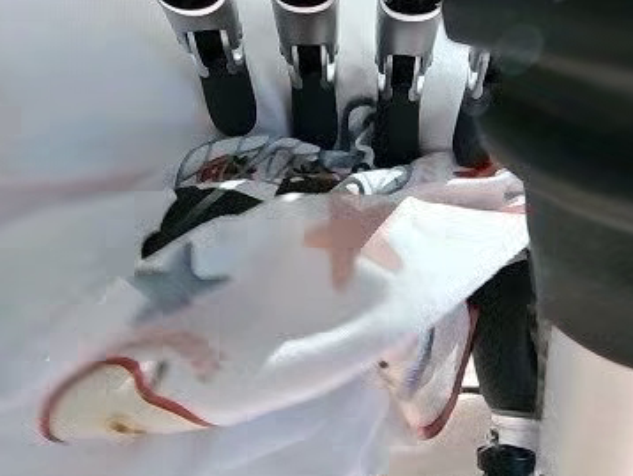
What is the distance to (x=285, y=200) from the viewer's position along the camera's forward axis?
128mm

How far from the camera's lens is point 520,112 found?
58 millimetres

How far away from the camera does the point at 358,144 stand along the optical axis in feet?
0.566

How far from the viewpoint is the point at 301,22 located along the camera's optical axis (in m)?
0.139

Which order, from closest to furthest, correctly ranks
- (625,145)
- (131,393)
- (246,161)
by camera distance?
1. (625,145)
2. (131,393)
3. (246,161)

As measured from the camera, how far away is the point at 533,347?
0.539 feet

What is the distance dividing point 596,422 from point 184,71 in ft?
0.439

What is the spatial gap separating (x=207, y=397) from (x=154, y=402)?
0.41 inches

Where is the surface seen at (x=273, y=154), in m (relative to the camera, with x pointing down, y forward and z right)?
(-0.023, 0.154, -0.012)

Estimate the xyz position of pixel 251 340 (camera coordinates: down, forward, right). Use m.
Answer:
(0.021, 0.112, -0.013)

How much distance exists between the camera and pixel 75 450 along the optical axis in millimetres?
123

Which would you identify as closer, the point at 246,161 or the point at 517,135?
the point at 517,135

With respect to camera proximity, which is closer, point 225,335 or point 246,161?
point 225,335

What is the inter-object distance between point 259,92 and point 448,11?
110mm

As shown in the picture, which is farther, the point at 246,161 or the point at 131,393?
the point at 246,161

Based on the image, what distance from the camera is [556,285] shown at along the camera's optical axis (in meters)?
0.069

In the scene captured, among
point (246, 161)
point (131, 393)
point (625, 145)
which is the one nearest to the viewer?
point (625, 145)

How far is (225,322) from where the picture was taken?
0.376ft

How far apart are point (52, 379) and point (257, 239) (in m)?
0.051

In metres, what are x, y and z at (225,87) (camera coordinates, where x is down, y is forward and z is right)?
(-0.040, 0.148, -0.024)

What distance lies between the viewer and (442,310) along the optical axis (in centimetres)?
11.9

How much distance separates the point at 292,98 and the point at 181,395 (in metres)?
0.094
